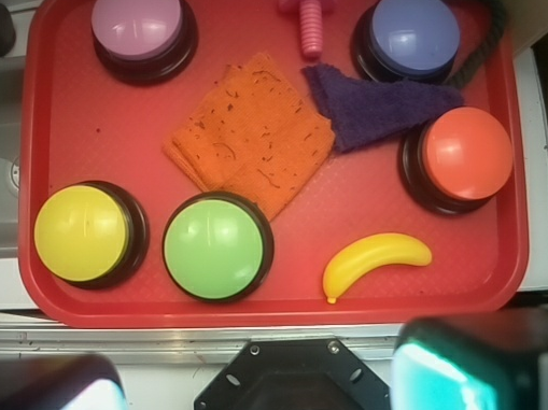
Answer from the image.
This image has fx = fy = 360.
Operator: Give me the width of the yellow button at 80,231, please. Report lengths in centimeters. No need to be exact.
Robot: 7
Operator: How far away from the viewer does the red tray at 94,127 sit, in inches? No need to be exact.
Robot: 11
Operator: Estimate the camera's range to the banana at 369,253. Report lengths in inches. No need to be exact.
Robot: 10
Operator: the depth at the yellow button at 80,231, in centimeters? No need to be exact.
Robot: 25
